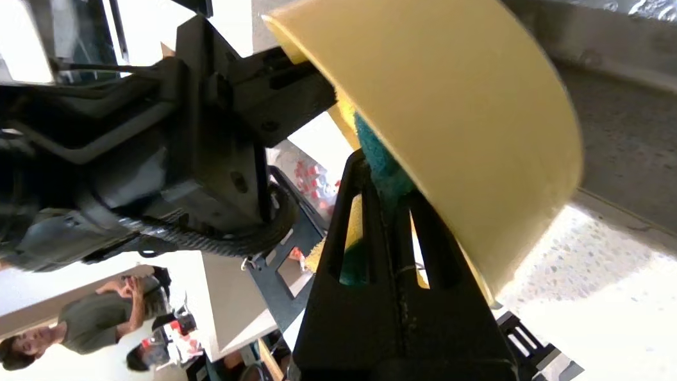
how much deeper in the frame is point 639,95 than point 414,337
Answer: About 27.6 cm.
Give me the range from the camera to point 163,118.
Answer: About 16.2 cm.
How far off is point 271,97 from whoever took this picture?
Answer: About 18.7 cm.
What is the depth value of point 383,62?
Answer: About 11.5 cm.
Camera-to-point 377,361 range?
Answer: About 7.3 cm.
